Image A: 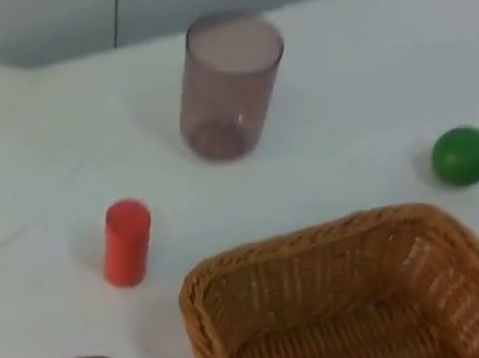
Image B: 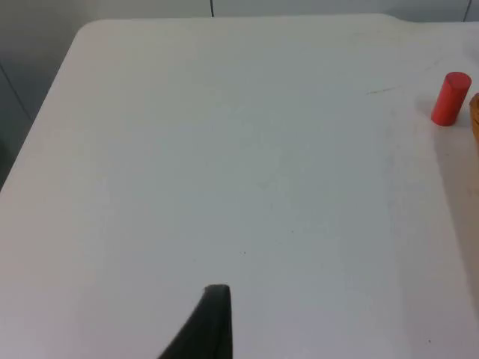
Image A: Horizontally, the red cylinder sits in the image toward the left.
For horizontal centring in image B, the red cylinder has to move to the left.
